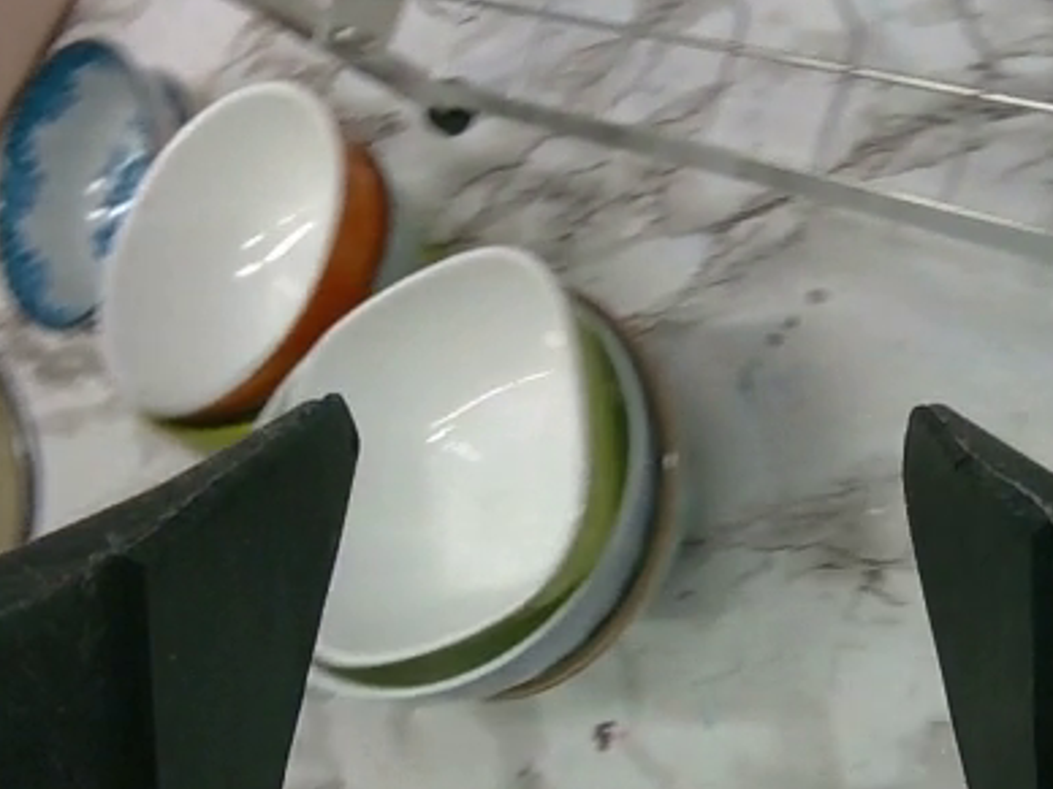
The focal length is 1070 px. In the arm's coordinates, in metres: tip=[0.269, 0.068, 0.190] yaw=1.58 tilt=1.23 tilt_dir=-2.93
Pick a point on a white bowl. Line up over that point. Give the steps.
White bowl: at (451, 367)
Where the gripper would land: (965, 530)
Offset right in the picture ≈ -0.127 m
Offset up in the picture ≈ 0.049 m
Picture right, in the arm's axes = (cos(yaw), sin(yaw)) = (cos(1.58), sin(1.58)) = (-0.009, 1.000)
Picture up, in the arm's axes = (-sin(yaw), cos(yaw)) = (-1.000, -0.009)
Move = offset right × picture right + offset up × picture up = -0.127 × (-0.009, 1.000) + 0.049 × (-1.000, -0.009) = (-0.048, -0.127) m
Goal = tip + move = (0.269, 0.068) + (-0.048, -0.127) = (0.221, -0.059) m
Length of the move = √((-0.048)² + (-0.127)²) = 0.136 m
Already lined up (within 0.02 m)? 0.136 ≥ 0.02, so no
